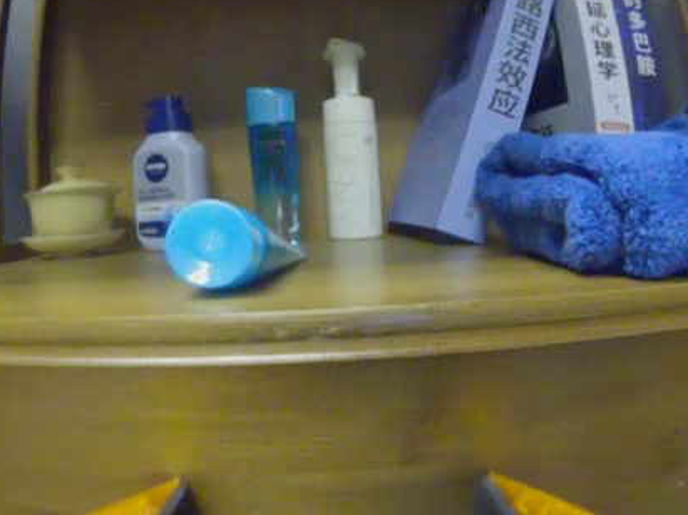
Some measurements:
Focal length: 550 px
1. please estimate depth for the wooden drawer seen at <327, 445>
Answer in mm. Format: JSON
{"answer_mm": 141}
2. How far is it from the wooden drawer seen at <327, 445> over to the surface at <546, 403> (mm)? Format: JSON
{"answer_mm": 63}
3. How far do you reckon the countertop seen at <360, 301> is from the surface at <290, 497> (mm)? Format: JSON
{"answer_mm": 68}
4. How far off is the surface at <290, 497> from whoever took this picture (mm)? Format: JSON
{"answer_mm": 142}
